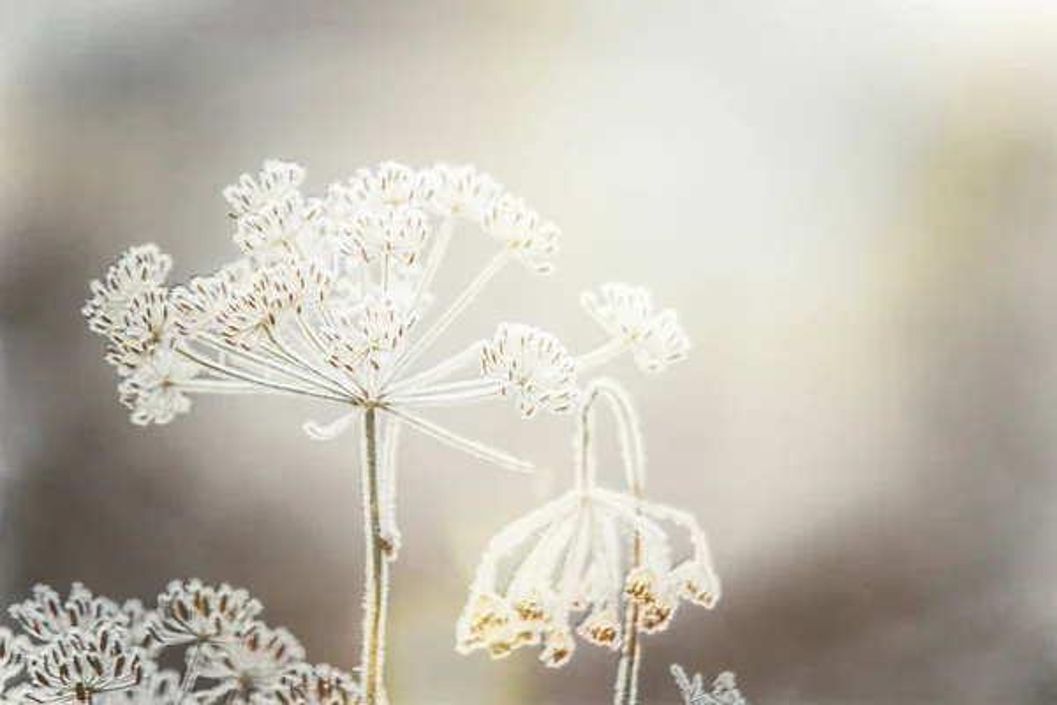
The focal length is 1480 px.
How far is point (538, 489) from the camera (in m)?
0.201
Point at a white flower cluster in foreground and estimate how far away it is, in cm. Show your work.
Location: (353, 304)
Edge pixels: (88, 309), (670, 314)
Size in pixels = √((670 − 88)² + (314 − 309)²) = 582 px
Physical size ≈ 7.7 cm
Depth = focal length × physical size ÷ size in pixels = 1480 × 7.7 ÷ 582 = 19.6 cm
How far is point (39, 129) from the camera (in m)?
0.200
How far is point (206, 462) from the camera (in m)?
0.200
